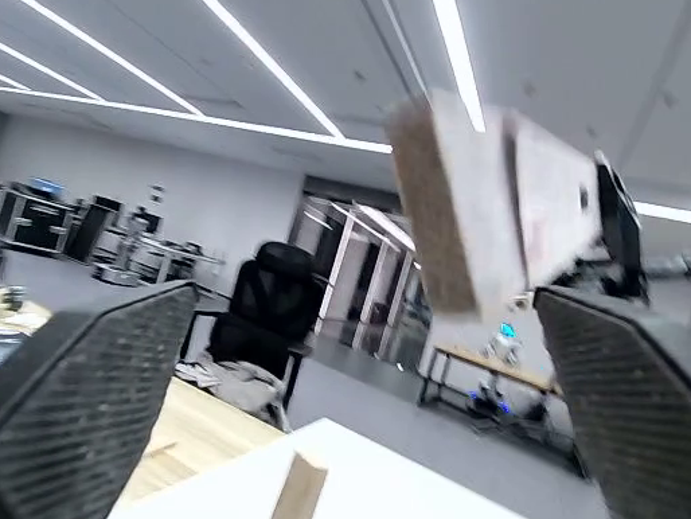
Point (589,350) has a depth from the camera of 7.2cm.
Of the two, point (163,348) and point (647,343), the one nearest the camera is point (647,343).
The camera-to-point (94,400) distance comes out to 6.4cm.
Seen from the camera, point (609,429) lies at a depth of 6.4cm.
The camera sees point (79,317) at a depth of 6.5cm.
